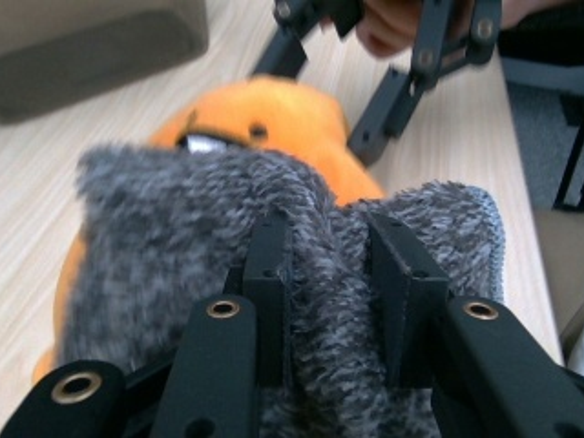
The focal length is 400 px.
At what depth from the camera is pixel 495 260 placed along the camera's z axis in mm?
108

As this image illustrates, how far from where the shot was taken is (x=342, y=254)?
97mm

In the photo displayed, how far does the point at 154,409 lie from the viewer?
0.213ft

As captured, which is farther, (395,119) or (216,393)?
(395,119)

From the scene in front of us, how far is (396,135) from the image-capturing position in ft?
0.520

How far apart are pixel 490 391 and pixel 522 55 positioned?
4.509ft

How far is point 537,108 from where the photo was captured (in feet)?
4.270

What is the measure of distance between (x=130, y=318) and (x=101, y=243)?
0.019 m

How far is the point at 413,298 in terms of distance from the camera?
0.240 ft

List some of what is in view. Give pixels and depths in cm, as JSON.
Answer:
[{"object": "grey sock", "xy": [207, 238], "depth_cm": 9.3}]

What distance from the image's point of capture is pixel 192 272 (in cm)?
9.1

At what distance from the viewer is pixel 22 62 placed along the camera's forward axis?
281 mm

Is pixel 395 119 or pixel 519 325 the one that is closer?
pixel 519 325

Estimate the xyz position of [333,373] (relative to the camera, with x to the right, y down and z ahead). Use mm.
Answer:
(8, 31, 80)

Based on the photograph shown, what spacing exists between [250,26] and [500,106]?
24.6cm

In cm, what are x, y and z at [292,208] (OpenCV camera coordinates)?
(0.0, -0.2, 9.8)

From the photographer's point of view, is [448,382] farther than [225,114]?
No
